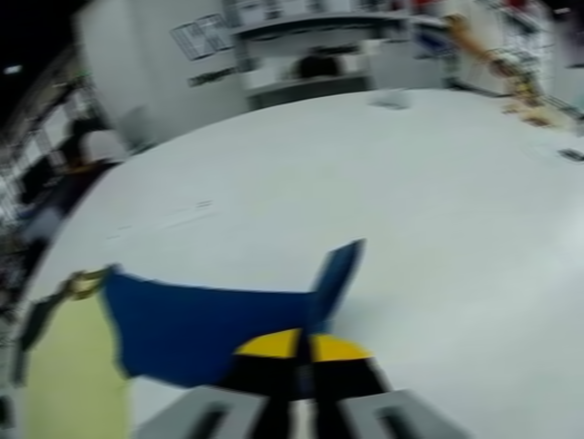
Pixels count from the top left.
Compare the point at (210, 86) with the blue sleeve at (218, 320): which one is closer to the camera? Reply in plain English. Looking at the point at (210, 86) and the blue sleeve at (218, 320), what sits nearer the lens is the blue sleeve at (218, 320).
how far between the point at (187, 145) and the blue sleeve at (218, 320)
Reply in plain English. From the point at (187, 145) to the blue sleeve at (218, 320) it is 66.3cm.
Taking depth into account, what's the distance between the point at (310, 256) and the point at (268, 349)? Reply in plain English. A straight line from the point at (310, 256) to the point at (268, 349) would be 17.0cm long.
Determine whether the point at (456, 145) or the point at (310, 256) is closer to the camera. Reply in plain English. Of the point at (456, 145) and the point at (310, 256), the one in front from the camera's view is the point at (310, 256).
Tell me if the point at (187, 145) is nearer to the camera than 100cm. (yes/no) Yes.
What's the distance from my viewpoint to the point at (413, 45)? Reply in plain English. Measured from the camera, the point at (413, 45) is 139.2cm away.
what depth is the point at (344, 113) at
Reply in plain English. Seen from the camera, the point at (344, 113) lies at a depth of 61.6cm.
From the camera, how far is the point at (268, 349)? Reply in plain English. The point at (268, 349) is at a depth of 8.9cm.
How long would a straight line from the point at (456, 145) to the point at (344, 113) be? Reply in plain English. The Euclidean distance from the point at (456, 145) to the point at (344, 113) measures 33.6cm.
